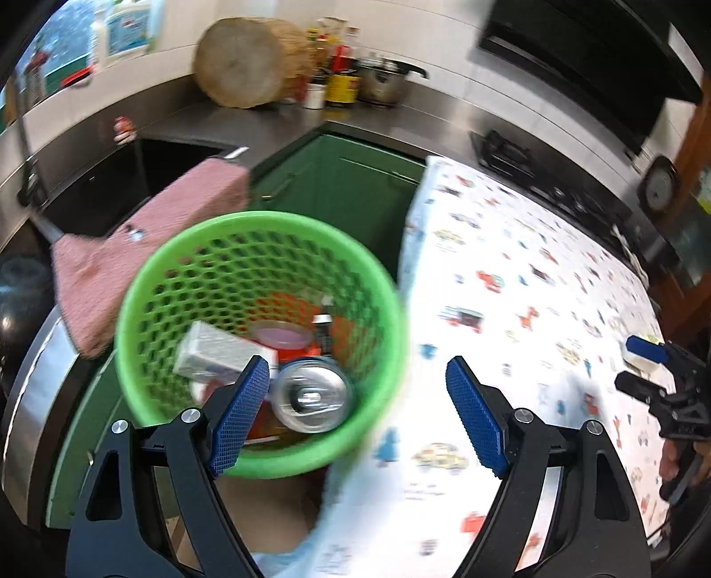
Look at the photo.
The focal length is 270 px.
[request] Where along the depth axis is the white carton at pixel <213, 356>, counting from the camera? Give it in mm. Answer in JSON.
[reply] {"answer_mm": 241}
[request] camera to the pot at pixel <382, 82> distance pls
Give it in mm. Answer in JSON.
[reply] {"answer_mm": 758}
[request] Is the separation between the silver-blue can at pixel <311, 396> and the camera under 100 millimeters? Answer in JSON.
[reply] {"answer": false}
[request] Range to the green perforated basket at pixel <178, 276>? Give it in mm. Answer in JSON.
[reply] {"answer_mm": 261}
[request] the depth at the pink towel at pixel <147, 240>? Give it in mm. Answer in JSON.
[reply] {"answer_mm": 267}
